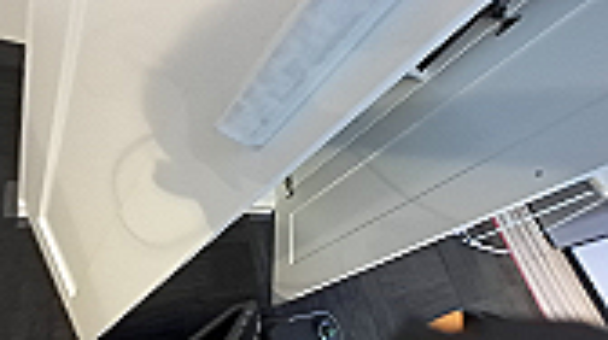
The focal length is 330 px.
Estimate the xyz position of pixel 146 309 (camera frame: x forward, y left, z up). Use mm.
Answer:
(906, 429, -366)

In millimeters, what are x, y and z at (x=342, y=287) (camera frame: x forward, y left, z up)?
(1361, -177, -456)

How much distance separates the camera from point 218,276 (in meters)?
1.079

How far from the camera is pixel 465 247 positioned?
2.132 m

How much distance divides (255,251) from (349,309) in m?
0.468

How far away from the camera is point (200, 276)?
3.426ft

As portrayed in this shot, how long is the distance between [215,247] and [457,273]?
59.11 inches

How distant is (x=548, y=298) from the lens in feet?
8.016

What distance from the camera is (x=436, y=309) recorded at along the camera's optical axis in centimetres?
164.4

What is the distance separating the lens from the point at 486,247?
2315 millimetres

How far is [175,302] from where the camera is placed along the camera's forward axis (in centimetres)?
96.0

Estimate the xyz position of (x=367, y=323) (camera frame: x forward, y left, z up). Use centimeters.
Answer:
(134.5, -28.1, -60.2)

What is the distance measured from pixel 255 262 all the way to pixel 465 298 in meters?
1.330

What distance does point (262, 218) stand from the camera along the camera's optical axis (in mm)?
1306

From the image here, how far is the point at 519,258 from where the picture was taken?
2.538m
